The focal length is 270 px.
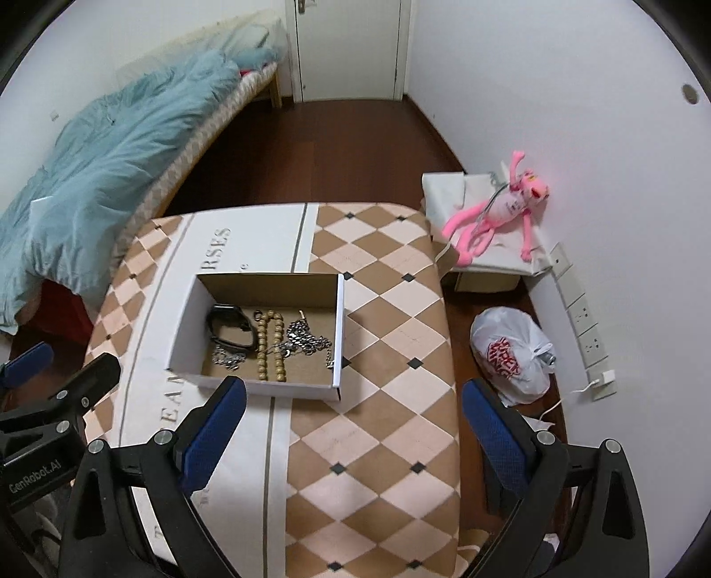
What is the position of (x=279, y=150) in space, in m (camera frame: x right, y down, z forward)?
(-0.432, -0.898, 1.398)

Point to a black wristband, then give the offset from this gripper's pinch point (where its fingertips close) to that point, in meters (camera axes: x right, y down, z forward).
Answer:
[231,328], offset (-0.157, -0.003, 0.197)

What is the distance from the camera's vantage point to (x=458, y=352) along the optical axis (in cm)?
77.3

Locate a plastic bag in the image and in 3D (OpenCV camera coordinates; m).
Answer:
[511, 351], at (0.386, 0.120, 0.582)

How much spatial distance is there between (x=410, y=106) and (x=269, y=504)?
97.82 inches

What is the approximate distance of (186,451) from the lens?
61mm

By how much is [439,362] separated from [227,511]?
0.305 meters

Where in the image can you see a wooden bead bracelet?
(268, 342)

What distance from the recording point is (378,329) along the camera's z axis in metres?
0.331

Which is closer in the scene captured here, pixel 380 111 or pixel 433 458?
pixel 433 458

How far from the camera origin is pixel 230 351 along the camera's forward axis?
1.018 ft

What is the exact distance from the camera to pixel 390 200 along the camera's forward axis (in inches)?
45.54

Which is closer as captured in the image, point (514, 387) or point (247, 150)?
point (514, 387)

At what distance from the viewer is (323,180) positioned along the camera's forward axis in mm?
1225

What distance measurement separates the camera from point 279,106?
1.805 metres

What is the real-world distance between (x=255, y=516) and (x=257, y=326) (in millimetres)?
232

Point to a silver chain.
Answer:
(307, 340)

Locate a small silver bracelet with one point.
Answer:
(228, 357)

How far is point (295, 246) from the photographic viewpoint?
39.9 centimetres

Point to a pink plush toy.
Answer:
[502, 214]

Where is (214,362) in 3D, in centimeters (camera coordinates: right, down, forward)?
(-17.1, 7.4, 30.3)

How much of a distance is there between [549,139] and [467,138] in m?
0.600

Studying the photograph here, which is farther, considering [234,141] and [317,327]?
[234,141]
